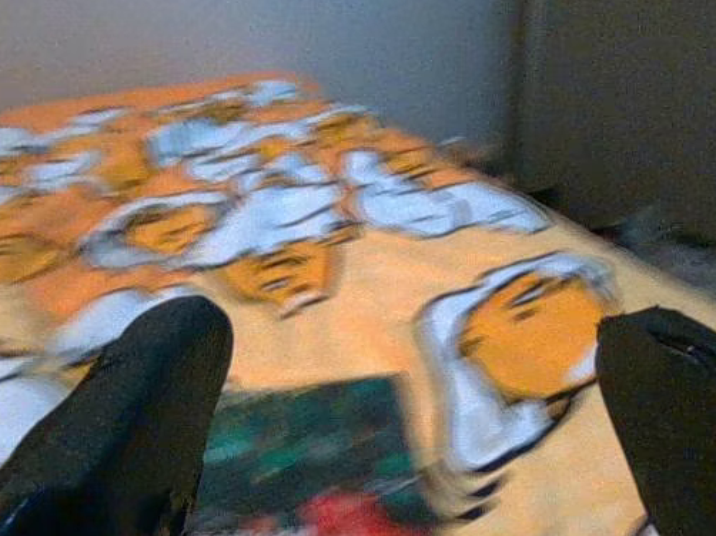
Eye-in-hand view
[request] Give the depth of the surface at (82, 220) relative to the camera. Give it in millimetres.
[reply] Its depth is about 640 mm.
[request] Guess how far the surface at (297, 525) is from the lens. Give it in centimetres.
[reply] I'd estimate 27.5 cm.
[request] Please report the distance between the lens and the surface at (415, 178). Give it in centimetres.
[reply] Roughly 67.1 cm from the viewpoint.
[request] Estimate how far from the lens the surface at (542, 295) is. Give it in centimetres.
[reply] The surface at (542, 295) sits about 43.4 cm away.
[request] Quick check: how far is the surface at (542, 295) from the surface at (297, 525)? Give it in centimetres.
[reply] Straight line: 25.2 cm.
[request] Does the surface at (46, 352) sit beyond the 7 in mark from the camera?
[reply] yes
